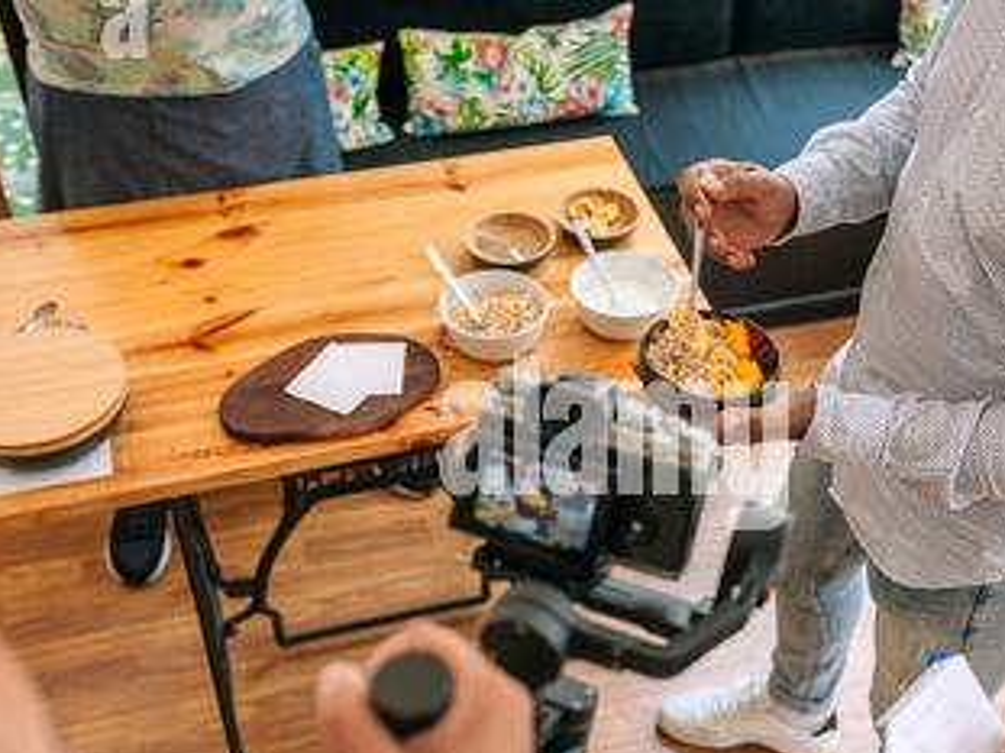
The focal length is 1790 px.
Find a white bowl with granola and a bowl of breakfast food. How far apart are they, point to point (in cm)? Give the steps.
White bowl with granola: pixel (496, 315), depth ≈ 192.0 cm
Bowl of breakfast food: pixel (709, 357), depth ≈ 179.8 cm
Gap across the image ≈ 22.9 cm
Depth gap = 192.0 - 179.8 = 12.2 cm
Total distance = sqrt(gap across the image^2 + depth gap^2) = sqrt(22.9^2 + 12.2^2) = 25.9 cm
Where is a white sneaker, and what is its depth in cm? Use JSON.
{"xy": [748, 722], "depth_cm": 231.0}
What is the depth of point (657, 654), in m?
1.178
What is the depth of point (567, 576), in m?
1.184
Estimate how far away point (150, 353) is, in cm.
188.3
